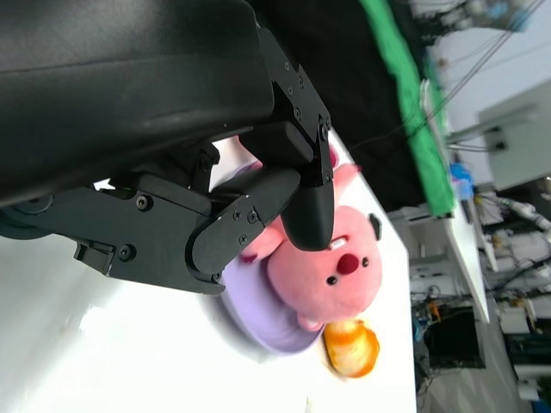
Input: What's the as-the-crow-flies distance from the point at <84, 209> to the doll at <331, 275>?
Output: Roughly 10.8 inches in a straight line.
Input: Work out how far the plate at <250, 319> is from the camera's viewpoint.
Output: 12.6 inches, roughly.
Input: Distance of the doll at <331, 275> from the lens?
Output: Estimated at 12.8 inches.
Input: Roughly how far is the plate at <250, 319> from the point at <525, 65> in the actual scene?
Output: ~89.7 inches
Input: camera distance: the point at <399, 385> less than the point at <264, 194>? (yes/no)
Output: No
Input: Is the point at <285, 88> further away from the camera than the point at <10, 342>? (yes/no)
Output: No
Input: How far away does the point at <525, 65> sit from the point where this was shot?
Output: Depth: 74.2 inches.
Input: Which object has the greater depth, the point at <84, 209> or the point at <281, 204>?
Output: The farther one is the point at <281, 204>.
